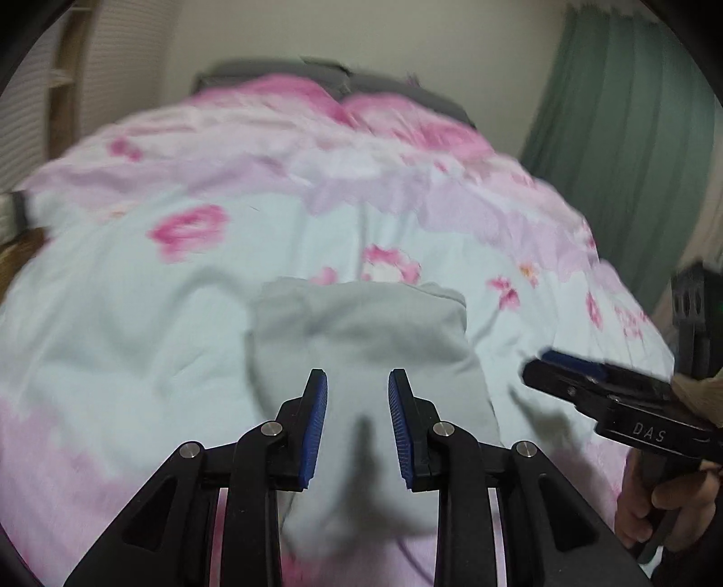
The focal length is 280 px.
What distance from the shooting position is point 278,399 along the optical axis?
0.494ft

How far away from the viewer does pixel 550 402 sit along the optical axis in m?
0.201

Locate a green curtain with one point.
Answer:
[633, 136]

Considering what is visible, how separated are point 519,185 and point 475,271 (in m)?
0.431

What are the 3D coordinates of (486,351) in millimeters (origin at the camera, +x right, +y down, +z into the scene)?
(112, 39, 222)

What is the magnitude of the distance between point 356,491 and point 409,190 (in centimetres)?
32.9

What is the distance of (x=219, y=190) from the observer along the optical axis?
25.3 centimetres

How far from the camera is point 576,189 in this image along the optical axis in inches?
52.91

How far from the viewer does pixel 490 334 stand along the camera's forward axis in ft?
0.769

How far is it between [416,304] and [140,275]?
0.206 m

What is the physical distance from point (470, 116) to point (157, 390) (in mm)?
2390

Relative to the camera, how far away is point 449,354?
18.9cm

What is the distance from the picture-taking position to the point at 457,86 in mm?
1491

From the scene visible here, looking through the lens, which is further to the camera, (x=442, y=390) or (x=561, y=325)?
(x=561, y=325)

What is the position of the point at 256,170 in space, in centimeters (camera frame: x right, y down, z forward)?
(-13.4, -18.1, 31.9)

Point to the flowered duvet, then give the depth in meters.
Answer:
[136, 316], 0.147 meters

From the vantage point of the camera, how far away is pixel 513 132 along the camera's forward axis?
67.97 inches

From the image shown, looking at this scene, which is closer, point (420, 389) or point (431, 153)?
point (420, 389)

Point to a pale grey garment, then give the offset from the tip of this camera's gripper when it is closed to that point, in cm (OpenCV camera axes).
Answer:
(362,334), offset (0.3, -1.7, 4.7)

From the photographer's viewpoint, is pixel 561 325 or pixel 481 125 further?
pixel 481 125
